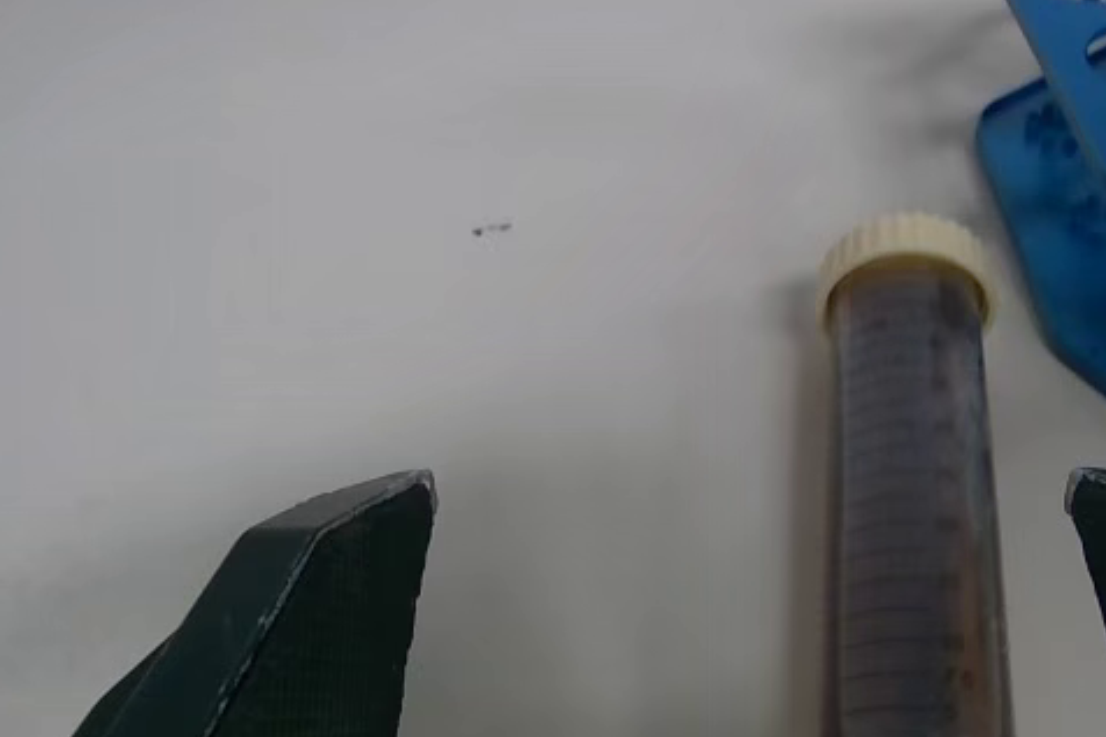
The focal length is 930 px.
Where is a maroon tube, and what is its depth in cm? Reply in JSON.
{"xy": [918, 626], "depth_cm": 12.9}
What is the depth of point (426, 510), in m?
0.097
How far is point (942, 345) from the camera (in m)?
0.159
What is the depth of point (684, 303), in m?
0.210
